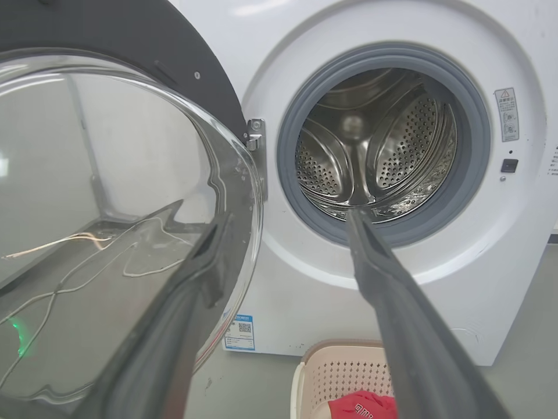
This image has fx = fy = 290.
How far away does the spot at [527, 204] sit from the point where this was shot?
439 mm
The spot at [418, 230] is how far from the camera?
509 mm
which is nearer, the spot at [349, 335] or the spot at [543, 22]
The spot at [543, 22]
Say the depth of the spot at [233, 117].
381 mm
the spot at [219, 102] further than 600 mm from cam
No
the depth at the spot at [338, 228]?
532 mm
